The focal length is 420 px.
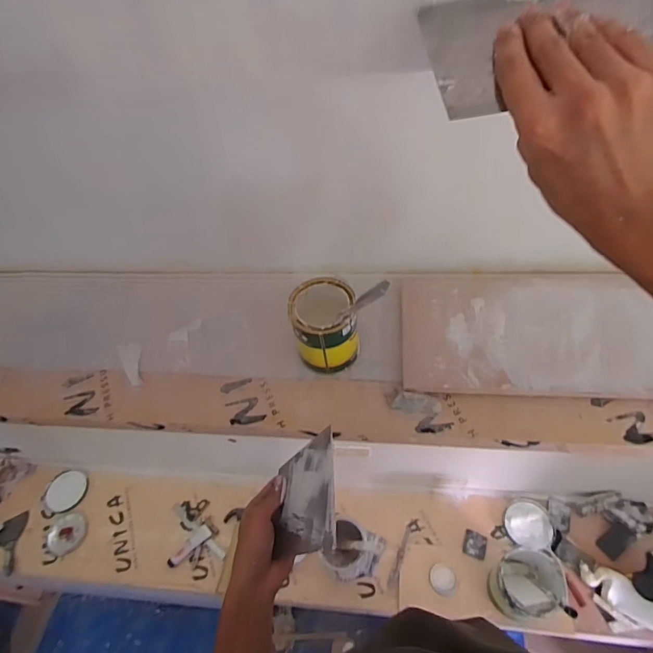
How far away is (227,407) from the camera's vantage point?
70.8 centimetres

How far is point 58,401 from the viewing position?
73.2 cm

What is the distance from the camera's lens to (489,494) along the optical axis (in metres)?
1.606

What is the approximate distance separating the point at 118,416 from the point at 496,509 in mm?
1434

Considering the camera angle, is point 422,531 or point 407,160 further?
point 422,531

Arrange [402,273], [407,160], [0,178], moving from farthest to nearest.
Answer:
[0,178]
[402,273]
[407,160]

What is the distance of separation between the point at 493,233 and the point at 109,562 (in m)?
1.732

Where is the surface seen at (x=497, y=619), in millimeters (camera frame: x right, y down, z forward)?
(558, 958, 1357)

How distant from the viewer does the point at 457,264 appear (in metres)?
0.800

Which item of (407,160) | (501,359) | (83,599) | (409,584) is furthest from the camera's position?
(83,599)

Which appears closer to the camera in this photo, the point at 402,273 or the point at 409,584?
the point at 402,273

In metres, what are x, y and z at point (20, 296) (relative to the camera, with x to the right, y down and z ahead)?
(-0.669, -0.067, 0.909)

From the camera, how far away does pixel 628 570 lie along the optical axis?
1433mm

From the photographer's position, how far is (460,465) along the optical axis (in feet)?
5.402

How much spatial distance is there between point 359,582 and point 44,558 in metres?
1.191

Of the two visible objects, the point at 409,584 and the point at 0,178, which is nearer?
the point at 0,178

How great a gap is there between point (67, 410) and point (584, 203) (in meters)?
0.802

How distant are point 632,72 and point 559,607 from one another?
143.6 cm

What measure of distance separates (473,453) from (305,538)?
137.8 cm

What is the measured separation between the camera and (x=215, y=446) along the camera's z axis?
181.2cm

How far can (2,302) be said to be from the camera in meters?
0.910

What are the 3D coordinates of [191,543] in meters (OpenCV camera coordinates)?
(-0.506, 0.816, 1.564)

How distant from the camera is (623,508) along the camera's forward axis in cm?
154.2
